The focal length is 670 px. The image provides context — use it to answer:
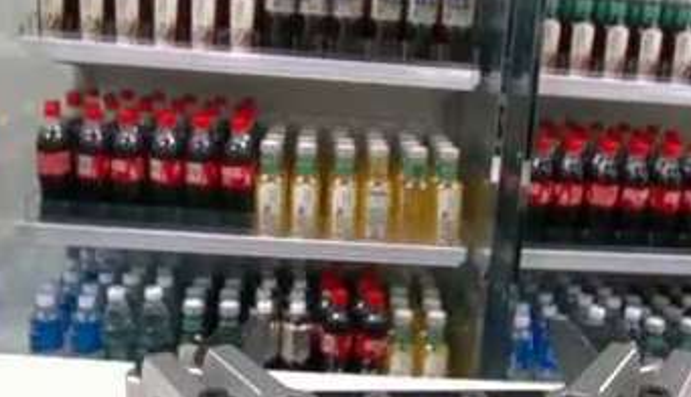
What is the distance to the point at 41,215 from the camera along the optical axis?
4.409ft

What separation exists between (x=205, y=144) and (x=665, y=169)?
0.95 metres

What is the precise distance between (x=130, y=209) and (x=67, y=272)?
0.27 metres

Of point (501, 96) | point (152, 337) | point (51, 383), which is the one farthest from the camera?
point (152, 337)

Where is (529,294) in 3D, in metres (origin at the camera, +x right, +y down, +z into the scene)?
(0.433, 0.224, 1.562)

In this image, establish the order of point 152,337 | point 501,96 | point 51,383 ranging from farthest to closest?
point 152,337 > point 501,96 > point 51,383

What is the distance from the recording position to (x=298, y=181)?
1.34 meters

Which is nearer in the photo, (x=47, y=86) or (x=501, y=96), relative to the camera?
(x=501, y=96)

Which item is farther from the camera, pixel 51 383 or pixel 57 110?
pixel 57 110

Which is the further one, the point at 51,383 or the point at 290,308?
the point at 290,308

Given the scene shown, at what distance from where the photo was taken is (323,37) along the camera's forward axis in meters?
1.32

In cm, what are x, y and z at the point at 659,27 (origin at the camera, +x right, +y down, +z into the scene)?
(65.3, -35.5, 134.5)

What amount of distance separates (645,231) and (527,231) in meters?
0.27

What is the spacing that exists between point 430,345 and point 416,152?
0.40 m

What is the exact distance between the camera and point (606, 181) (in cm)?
137.3

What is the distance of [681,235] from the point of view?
1.41 meters

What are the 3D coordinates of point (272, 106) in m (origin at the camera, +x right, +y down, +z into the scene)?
(-0.173, -0.221, 1.604)

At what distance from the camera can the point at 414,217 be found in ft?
4.51

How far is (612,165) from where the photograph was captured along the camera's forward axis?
4.502 ft

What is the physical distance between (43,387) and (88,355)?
828mm

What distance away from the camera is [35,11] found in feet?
4.23

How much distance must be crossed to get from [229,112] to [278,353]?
1.730ft

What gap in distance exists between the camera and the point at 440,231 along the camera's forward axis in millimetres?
1365
